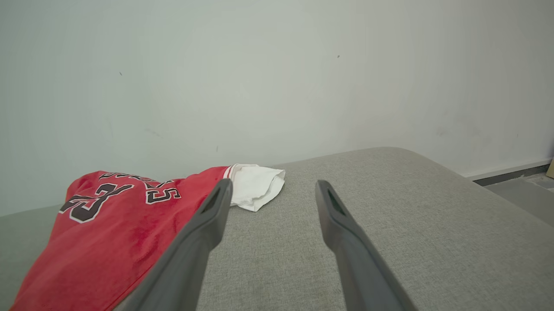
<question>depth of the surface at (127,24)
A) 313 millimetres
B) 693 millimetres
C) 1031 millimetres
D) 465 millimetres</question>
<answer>D</answer>
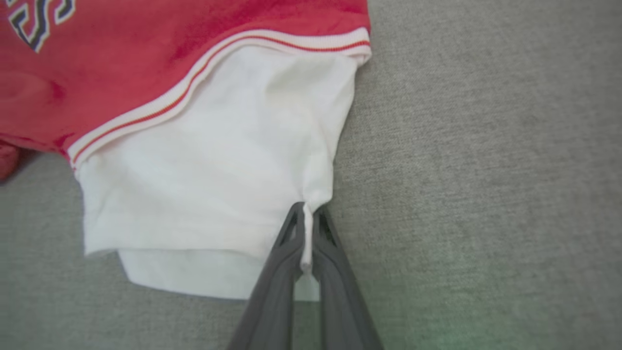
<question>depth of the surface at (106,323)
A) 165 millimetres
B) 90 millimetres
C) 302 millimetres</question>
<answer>B</answer>
